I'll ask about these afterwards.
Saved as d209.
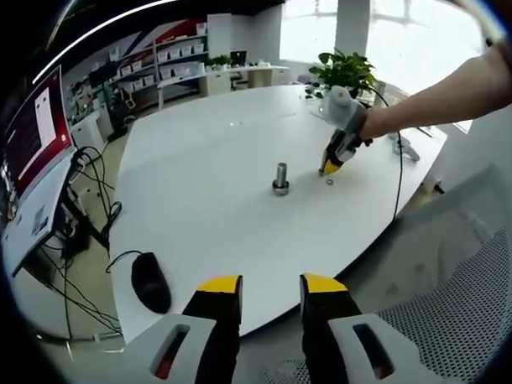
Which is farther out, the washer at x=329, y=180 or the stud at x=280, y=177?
It's the washer.

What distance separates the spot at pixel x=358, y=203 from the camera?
Close to 34.7 centimeters.

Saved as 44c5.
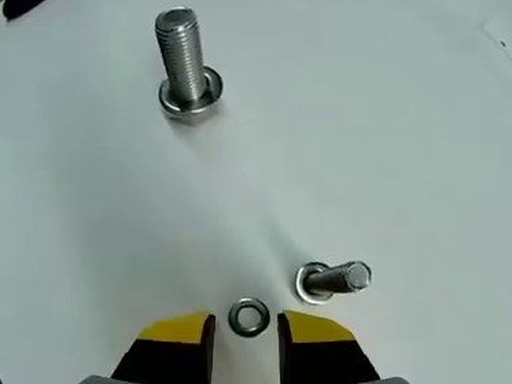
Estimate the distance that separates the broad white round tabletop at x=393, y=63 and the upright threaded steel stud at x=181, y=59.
Somewhere around 16.3 centimeters.

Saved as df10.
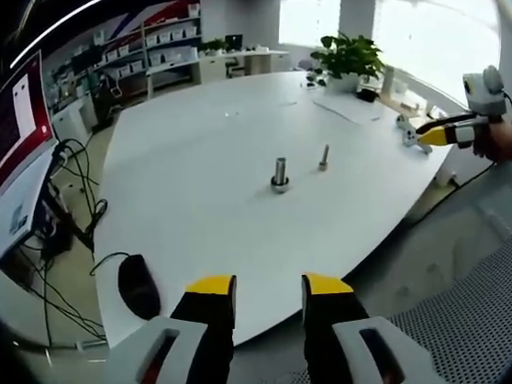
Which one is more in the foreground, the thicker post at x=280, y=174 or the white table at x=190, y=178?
It looks like the thicker post is nearer.

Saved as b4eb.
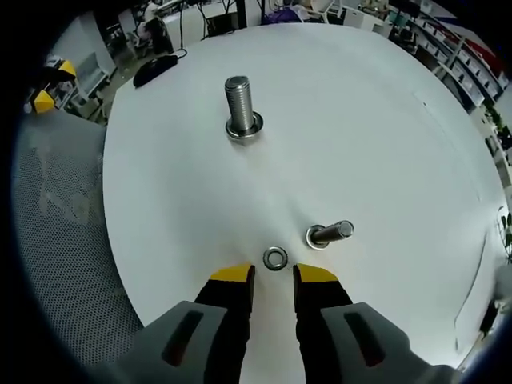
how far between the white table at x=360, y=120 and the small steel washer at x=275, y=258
Close to 18.7 centimeters.

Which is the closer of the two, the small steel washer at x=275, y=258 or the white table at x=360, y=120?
The closer one is the small steel washer.

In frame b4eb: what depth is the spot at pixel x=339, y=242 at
It's roughly 12.8 centimeters from the lens.

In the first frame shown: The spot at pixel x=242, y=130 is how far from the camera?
Looks like 60.5 centimeters.

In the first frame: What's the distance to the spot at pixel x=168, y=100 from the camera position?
I'd say 411.8 centimeters.

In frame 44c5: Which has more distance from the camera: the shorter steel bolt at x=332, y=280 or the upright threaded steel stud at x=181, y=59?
The upright threaded steel stud is more distant.

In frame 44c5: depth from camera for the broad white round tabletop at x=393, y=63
About 19.2 centimeters.

